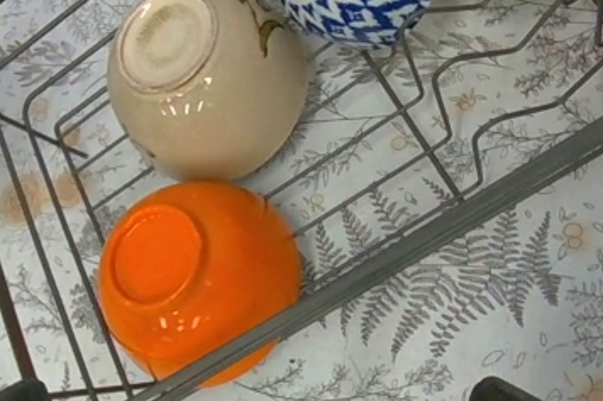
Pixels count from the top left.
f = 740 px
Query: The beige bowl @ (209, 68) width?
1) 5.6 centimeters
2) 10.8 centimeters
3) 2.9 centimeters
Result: 2) 10.8 centimeters
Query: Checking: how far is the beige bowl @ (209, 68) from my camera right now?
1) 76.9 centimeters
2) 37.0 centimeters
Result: 2) 37.0 centimeters
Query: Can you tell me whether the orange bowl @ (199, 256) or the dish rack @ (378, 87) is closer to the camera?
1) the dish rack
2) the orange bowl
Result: 2) the orange bowl
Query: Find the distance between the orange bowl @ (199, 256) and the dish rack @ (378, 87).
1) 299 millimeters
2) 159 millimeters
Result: 2) 159 millimeters
